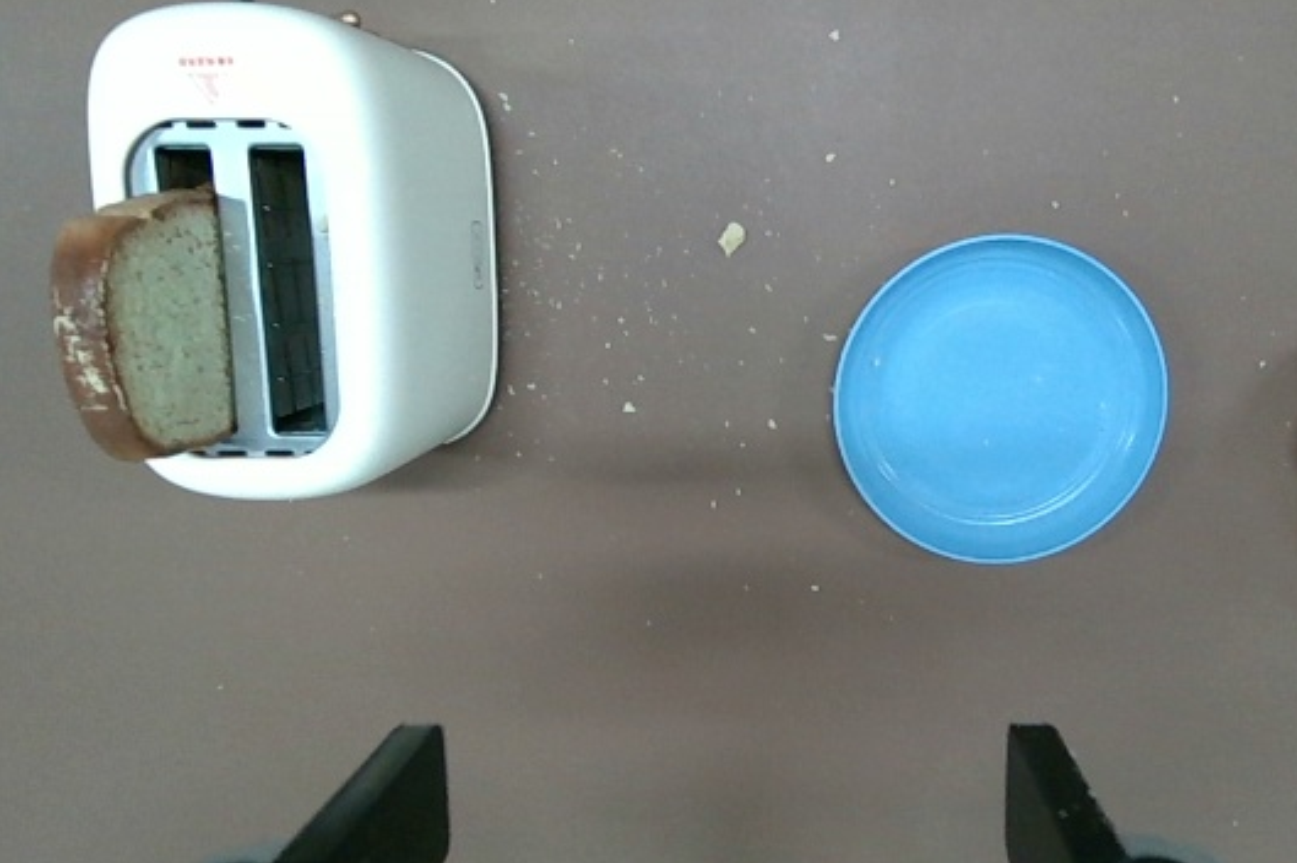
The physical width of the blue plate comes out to 19.7cm.
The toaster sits 40.8cm from the camera.
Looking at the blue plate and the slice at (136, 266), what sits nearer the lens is the slice.
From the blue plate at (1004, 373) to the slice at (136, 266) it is 44.0cm.
